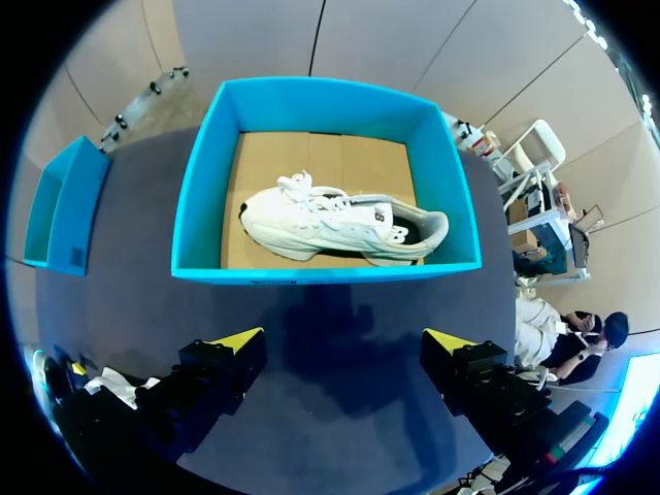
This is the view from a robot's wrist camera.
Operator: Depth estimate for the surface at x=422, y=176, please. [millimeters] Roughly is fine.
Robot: 380 millimeters.
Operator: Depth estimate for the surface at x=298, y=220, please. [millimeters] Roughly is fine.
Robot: 266 millimeters.
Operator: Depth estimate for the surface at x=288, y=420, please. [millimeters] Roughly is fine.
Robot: 283 millimeters.
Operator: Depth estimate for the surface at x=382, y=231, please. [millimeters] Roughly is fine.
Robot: 257 millimeters.
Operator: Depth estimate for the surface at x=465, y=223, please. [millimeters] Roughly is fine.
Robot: 277 millimeters.
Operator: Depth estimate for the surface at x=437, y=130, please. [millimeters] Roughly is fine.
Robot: 311 millimeters.
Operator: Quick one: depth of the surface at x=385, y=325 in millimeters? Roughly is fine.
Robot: 352 millimeters.
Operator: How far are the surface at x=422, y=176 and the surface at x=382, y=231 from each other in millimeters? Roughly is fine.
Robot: 201 millimeters.
